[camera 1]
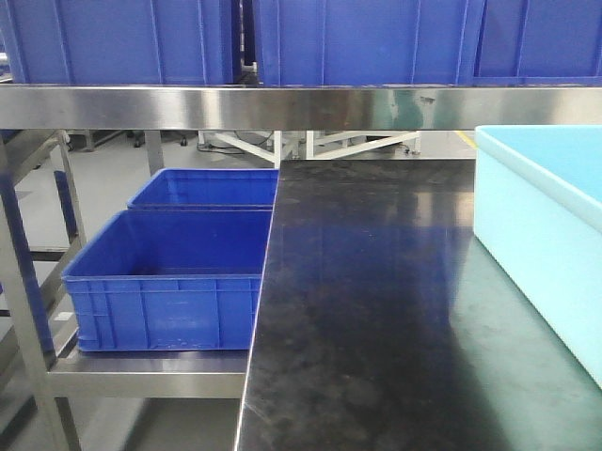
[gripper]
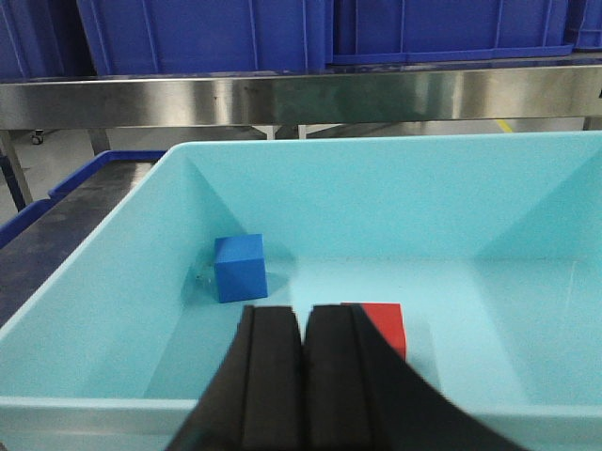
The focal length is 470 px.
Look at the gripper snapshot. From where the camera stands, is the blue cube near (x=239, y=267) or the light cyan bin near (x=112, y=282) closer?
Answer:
Looks like the light cyan bin.
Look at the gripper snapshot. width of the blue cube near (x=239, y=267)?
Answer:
I'd estimate 3 centimeters.
